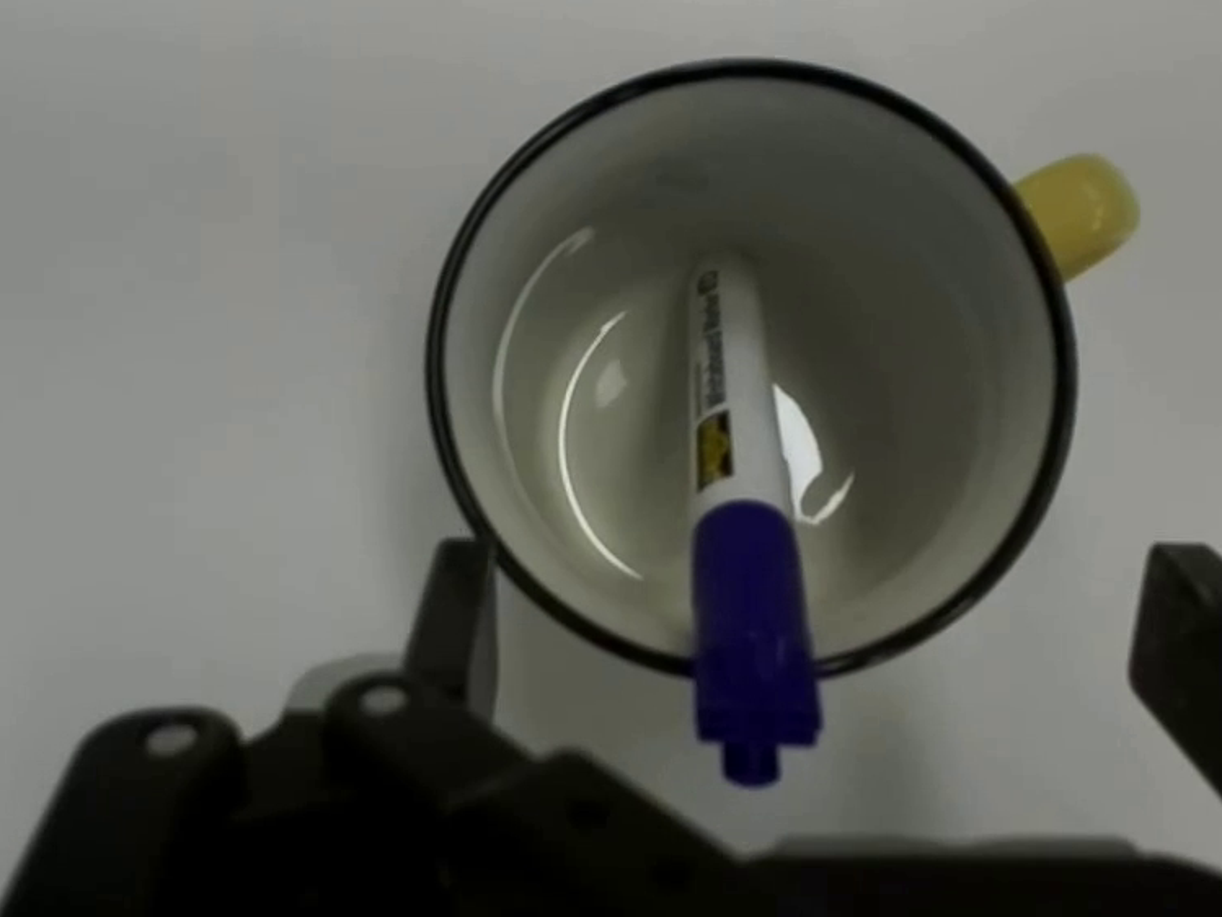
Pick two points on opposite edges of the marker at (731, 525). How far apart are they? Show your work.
Actual size ≈ 1.4 cm
Edges: (692, 527), (793, 522)
Size in the image = √((793 − 692)² + (527 − 522)²) = 101 px
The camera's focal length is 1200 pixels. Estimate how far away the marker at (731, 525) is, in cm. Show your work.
Depth = focal length × actual size / size in the image = 1200 × 1.4 / 101 = 16.6 cm
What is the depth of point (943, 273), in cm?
19.2
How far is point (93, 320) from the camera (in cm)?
27.4
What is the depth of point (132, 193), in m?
0.278
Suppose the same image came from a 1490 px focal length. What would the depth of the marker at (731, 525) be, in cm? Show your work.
Depth = focal length × actual size / size in the image = 1490 × 1.4 / 101 = 20.7 cm
